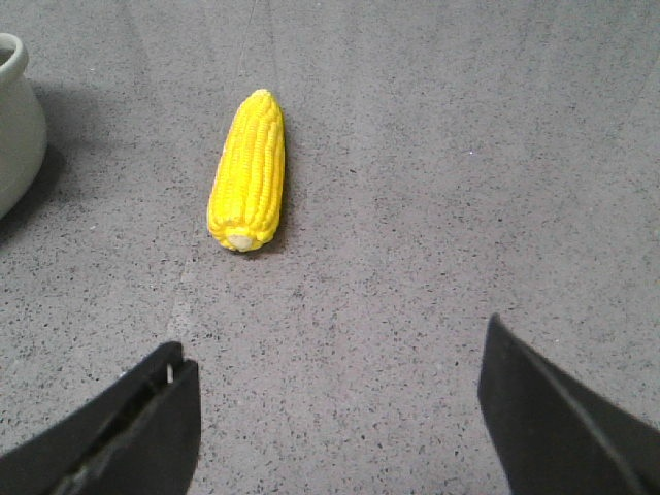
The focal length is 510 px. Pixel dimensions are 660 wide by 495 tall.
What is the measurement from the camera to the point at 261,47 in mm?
581

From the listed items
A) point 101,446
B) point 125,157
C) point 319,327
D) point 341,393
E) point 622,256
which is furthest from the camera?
point 125,157

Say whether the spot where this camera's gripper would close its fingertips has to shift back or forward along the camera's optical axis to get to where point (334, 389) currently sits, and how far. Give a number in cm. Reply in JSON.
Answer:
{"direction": "forward", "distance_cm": 19.2}

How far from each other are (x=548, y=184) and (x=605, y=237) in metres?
0.065

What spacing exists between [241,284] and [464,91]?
1.016ft

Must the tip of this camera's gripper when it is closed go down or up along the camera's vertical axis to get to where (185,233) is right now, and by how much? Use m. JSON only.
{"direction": "up", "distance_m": 0.033}

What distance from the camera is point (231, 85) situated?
53.2cm

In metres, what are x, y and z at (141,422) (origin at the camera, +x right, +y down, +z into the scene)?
(-0.032, 0.032, 0.088)

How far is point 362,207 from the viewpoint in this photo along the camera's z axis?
0.411 metres

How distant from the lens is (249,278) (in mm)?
366

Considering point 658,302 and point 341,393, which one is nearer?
point 341,393

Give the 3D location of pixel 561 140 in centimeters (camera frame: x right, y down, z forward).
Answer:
(21.1, -8.5, 46.1)

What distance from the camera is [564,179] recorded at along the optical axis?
16.81 inches

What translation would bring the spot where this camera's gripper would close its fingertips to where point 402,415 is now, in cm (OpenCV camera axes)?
(4.1, 7.3, 18.1)

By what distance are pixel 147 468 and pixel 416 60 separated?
21.18 inches

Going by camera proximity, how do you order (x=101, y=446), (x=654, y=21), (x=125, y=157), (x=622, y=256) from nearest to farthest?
(x=101, y=446) < (x=622, y=256) < (x=125, y=157) < (x=654, y=21)

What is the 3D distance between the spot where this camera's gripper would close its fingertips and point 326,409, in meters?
0.197

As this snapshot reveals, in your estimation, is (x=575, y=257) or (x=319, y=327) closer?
(x=319, y=327)

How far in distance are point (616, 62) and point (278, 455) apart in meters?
0.523

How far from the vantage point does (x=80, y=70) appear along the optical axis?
0.553m

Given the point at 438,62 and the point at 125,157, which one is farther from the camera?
the point at 438,62

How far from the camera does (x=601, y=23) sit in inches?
23.71

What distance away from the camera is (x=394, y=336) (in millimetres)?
332

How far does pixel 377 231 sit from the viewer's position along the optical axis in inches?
15.49

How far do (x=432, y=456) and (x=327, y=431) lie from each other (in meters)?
0.060

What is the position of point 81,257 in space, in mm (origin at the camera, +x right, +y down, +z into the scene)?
(-182, 16, 381)
